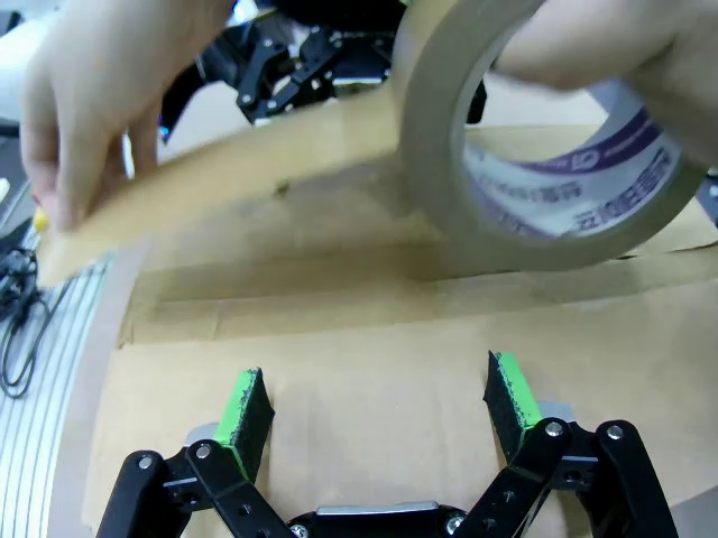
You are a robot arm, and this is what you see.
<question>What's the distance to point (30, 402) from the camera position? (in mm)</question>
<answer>Roughly 428 mm from the viewpoint.</answer>
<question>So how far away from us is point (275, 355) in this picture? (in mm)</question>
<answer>Approximately 277 mm.</answer>
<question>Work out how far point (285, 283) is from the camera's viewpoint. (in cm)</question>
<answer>The camera is 31.8 cm from point (285, 283).</answer>
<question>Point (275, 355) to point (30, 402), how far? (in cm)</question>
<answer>46.0 cm</answer>
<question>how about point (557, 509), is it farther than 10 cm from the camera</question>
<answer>Yes.</answer>
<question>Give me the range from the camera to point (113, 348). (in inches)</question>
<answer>It's 11.9 in away.</answer>
